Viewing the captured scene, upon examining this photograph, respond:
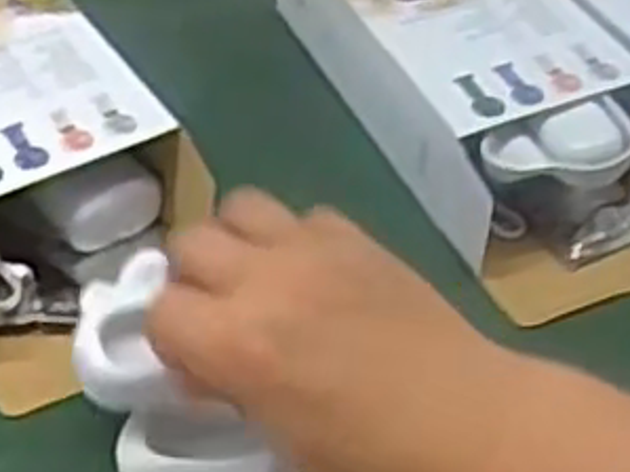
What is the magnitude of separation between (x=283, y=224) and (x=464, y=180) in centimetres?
11.7

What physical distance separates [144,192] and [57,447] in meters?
0.116

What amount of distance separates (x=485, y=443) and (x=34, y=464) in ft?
0.589

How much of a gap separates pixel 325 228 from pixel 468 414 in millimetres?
87

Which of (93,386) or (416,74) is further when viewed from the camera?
(416,74)

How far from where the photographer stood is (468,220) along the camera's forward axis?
1.648ft

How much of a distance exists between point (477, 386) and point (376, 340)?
0.033 m

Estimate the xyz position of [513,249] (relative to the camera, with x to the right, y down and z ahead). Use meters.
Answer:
(0.081, 0.006, 0.517)

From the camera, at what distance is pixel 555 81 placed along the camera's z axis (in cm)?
51.7

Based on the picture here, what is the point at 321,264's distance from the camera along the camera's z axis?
15.19 inches

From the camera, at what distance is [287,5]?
62.4 centimetres

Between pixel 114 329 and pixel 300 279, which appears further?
pixel 114 329

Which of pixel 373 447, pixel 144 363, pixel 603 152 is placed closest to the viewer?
pixel 373 447

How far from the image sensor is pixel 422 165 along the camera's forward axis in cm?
52.9

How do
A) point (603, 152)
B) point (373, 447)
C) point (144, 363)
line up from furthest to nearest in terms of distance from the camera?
1. point (603, 152)
2. point (144, 363)
3. point (373, 447)

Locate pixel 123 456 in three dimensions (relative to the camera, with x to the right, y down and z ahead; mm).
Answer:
(-66, 76, 443)

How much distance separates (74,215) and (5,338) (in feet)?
0.179

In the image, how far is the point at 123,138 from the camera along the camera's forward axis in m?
0.507

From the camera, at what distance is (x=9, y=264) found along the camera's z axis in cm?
50.4

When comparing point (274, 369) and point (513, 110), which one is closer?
point (274, 369)

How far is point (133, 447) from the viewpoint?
444 millimetres

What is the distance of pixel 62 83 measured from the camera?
1.730 ft

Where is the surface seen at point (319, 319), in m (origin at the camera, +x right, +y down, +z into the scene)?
(0.001, 0.024, 0.370)
